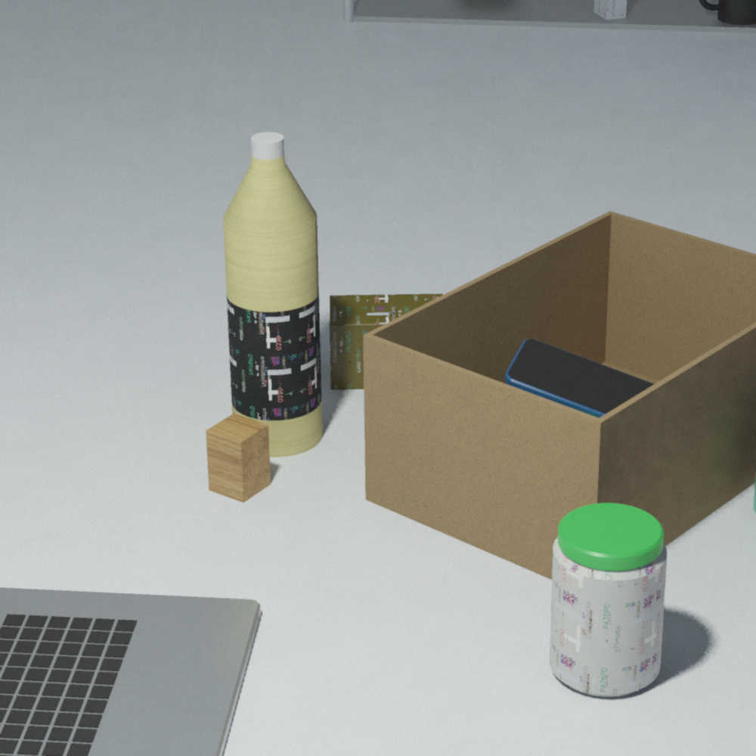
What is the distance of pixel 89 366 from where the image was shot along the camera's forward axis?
7.217ft

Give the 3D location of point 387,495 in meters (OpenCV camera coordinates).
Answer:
(0.009, 0.108, 1.922)

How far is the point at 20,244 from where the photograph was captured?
2493 mm

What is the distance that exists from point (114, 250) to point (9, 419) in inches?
16.89

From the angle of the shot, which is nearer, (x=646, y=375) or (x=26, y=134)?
(x=646, y=375)

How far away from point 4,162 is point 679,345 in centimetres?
104.1

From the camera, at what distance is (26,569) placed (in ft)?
6.041

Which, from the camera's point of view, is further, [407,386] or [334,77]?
[334,77]

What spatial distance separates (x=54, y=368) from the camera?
7.204ft

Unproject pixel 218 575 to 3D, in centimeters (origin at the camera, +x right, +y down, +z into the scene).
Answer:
(-14.0, 17.3, 182.9)

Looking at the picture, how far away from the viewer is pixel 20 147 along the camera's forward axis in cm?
279.0

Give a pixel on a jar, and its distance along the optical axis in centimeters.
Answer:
[608,599], 161.5 centimeters

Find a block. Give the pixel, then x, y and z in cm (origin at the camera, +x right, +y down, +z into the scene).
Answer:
[238, 457], at (-12.8, 7.3, 192.2)

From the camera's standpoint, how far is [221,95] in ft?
9.737

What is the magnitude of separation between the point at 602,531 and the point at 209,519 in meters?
0.435

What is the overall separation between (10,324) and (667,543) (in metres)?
0.815

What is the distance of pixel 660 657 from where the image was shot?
5.505 feet

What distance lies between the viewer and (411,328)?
1.911 m
